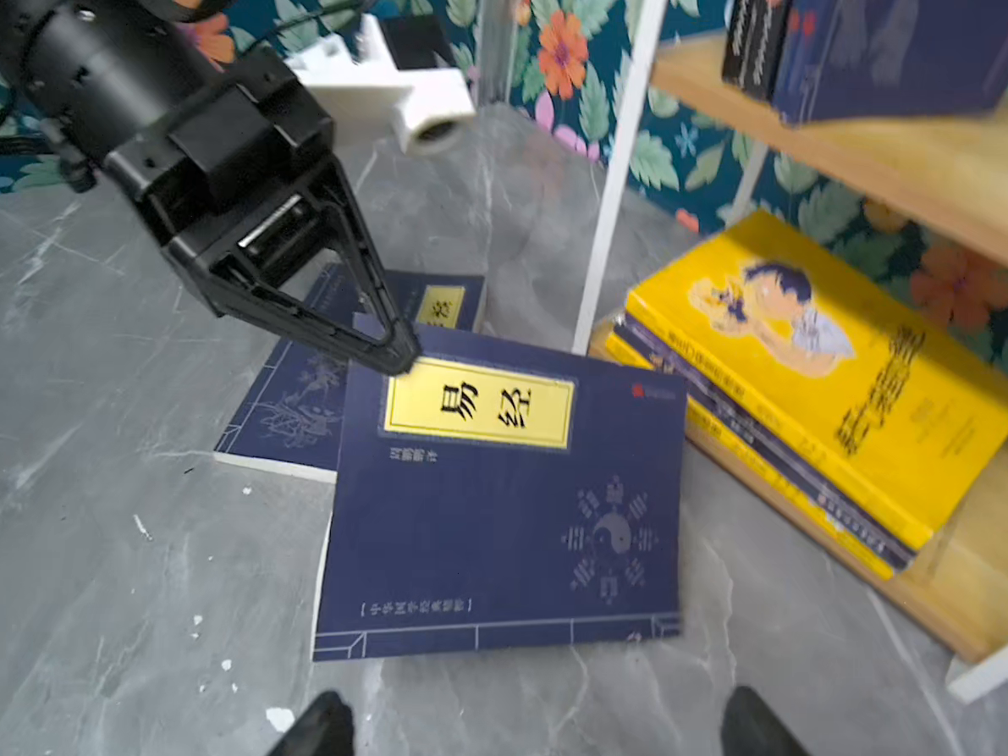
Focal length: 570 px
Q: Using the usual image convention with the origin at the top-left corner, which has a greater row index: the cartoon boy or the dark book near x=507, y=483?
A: the dark book
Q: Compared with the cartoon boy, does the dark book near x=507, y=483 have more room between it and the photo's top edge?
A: yes
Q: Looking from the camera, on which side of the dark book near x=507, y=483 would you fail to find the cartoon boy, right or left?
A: left
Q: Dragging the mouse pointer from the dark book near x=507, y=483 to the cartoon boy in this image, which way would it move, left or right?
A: right
